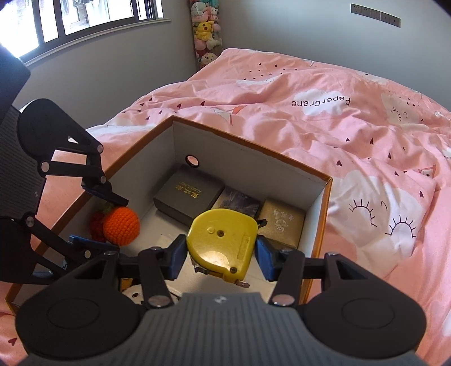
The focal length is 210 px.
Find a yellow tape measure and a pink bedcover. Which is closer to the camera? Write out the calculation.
Yellow tape measure: at (222, 241), depth ≈ 13.8 cm
Pink bedcover: at (352, 126), depth ≈ 42.6 cm
Comparison: 13.8 < 42.6
Answer: yellow tape measure
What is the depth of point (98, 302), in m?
0.049
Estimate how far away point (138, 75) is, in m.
1.400
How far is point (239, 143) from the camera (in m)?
0.250
